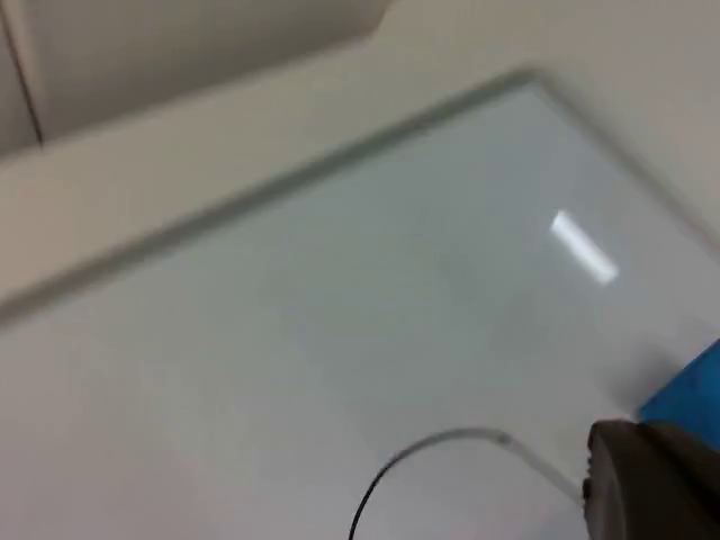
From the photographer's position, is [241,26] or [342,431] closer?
[342,431]

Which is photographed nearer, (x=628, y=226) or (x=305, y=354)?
(x=305, y=354)

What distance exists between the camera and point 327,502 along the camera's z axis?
340 mm

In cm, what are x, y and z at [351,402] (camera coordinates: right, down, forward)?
(-0.7, 6.4, 36.8)

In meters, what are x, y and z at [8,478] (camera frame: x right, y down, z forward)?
(-0.166, 0.092, 0.325)

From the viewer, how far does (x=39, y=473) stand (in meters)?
0.328

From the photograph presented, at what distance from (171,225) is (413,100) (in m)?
0.198

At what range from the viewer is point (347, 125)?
1.552ft

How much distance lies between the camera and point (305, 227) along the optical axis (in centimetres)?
42.2

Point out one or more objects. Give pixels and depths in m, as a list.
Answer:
- blue cube (691, 387): 0.356 m

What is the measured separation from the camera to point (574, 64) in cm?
54.5

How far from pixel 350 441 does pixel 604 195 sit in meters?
0.251

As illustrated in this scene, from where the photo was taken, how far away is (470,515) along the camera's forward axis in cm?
34.6

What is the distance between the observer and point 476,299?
0.414 meters

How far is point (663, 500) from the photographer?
0.090 metres

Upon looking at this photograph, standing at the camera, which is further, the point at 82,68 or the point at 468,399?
the point at 82,68

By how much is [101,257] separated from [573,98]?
0.354 meters

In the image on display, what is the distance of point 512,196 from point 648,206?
3.80 inches
